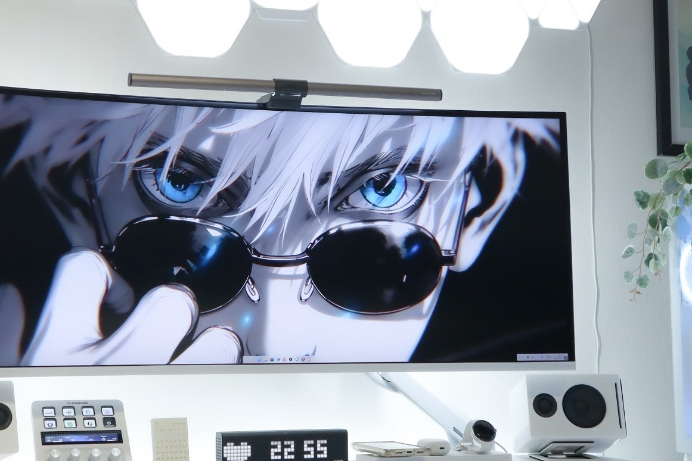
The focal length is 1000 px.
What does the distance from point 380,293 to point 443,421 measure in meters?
0.28

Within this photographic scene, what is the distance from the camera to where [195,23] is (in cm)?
192

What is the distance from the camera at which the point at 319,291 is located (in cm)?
175

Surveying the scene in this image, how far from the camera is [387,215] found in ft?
5.87

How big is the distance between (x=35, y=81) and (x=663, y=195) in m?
1.22

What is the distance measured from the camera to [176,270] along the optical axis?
5.42 ft

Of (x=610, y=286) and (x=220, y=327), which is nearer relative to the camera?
(x=220, y=327)

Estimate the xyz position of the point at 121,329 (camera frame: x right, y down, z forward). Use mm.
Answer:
(-368, 164, 1620)

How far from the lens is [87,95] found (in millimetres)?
1621

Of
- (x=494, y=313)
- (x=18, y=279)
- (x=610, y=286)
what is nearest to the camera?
(x=18, y=279)

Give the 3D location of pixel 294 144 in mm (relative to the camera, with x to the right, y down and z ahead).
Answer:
(-90, -152, 1747)

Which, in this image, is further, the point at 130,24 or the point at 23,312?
the point at 130,24

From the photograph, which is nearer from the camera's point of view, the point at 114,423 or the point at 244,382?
the point at 114,423

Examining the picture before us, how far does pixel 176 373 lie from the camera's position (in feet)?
5.40

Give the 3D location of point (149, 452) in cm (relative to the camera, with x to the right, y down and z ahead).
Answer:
(-36, 41, 184)

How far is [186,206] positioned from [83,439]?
0.41 m

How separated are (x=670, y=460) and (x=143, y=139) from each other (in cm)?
133

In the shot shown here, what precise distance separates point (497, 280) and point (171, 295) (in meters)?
0.59

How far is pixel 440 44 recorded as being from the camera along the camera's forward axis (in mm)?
2094

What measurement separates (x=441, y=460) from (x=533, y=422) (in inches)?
7.6

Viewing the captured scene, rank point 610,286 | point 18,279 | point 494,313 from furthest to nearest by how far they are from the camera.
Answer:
point 610,286
point 494,313
point 18,279

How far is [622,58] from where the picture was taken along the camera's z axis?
2.25m

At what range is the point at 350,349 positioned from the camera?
5.80 feet
